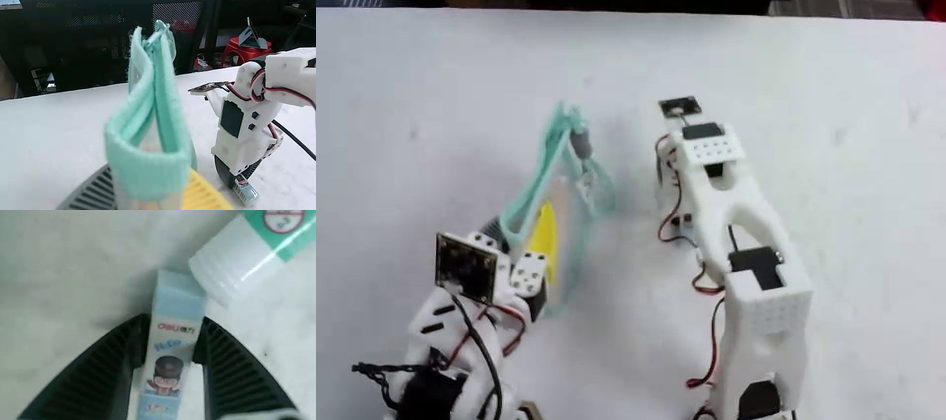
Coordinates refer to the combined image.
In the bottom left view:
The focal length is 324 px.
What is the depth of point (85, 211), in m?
0.12
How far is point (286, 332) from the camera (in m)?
0.16
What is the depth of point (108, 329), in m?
0.15
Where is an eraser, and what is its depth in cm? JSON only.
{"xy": [169, 352], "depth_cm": 13.0}
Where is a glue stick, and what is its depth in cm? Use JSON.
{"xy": [286, 215], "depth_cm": 11.2}
